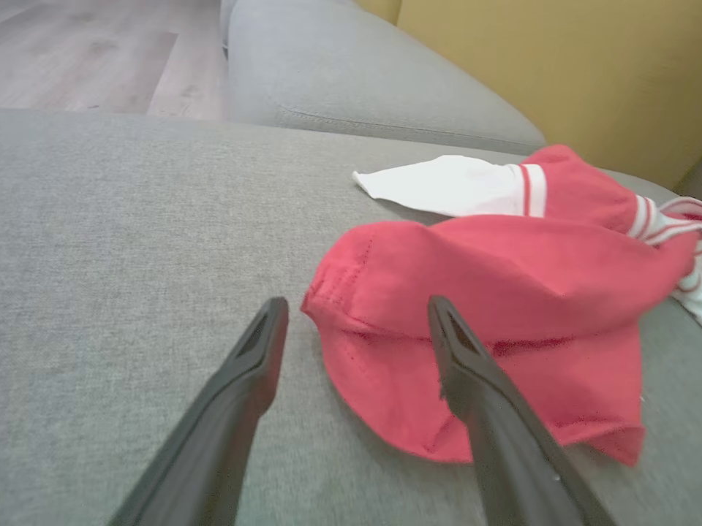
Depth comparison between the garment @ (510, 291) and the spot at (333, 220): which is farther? the spot at (333, 220)
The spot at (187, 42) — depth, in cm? 177.0cm
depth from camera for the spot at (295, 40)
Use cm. 69.8cm
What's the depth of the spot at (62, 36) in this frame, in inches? 58.8in
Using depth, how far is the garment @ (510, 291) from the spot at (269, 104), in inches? 19.2in
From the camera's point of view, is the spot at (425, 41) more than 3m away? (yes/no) no
